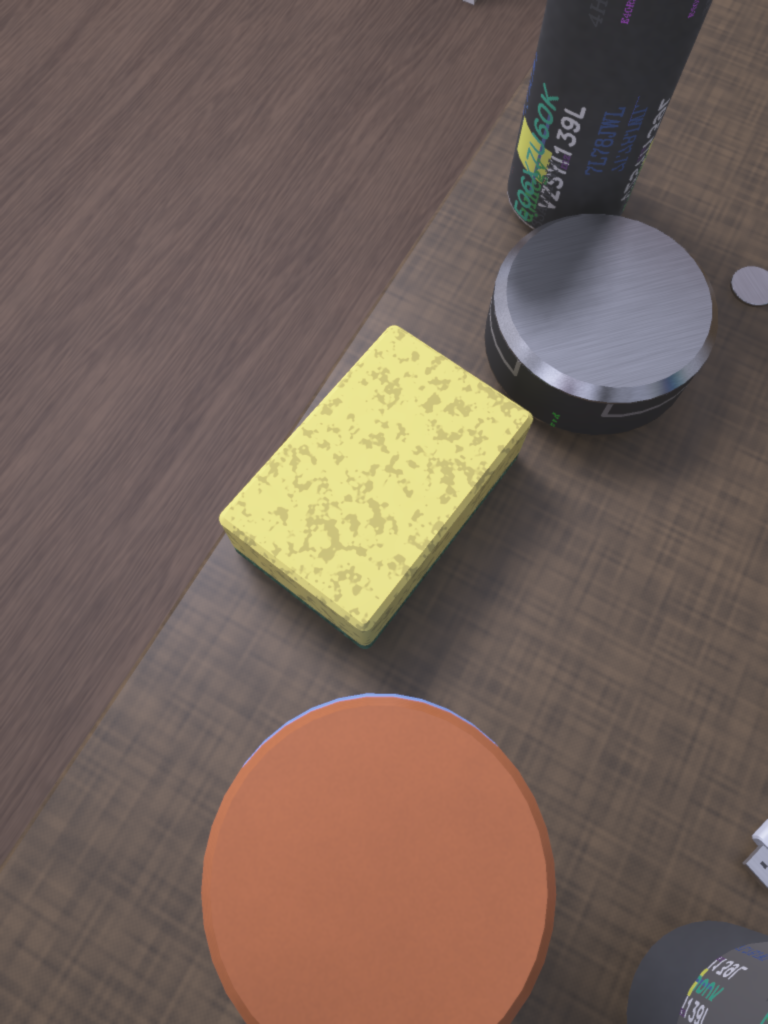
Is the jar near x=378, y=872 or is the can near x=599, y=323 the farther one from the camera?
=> The can.
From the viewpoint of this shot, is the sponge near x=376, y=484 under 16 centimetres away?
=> No.
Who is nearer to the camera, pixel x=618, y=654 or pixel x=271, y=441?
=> Pixel x=618, y=654.
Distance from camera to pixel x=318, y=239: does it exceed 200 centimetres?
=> No.
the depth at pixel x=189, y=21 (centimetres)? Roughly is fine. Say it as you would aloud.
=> One hundred twenty-eight centimetres.
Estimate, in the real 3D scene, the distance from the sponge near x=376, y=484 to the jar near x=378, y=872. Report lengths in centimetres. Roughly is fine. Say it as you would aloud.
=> Fourteen centimetres.
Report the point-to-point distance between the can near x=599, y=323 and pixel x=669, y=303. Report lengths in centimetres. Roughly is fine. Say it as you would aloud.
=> Three centimetres.
